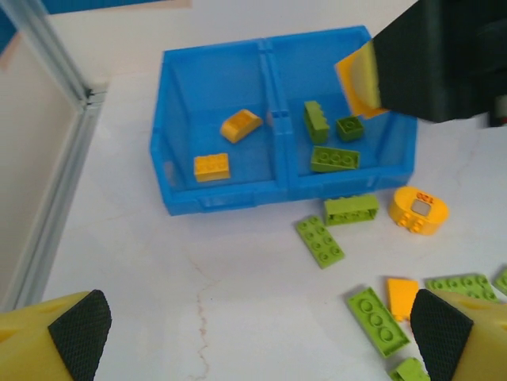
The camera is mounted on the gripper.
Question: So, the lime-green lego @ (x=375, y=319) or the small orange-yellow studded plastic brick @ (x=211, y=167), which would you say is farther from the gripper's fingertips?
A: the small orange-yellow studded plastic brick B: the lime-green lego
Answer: A: the small orange-yellow studded plastic brick

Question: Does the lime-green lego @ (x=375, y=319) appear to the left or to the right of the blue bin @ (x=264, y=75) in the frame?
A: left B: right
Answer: B: right

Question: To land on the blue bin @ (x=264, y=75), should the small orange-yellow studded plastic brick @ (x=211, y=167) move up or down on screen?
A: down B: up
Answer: B: up

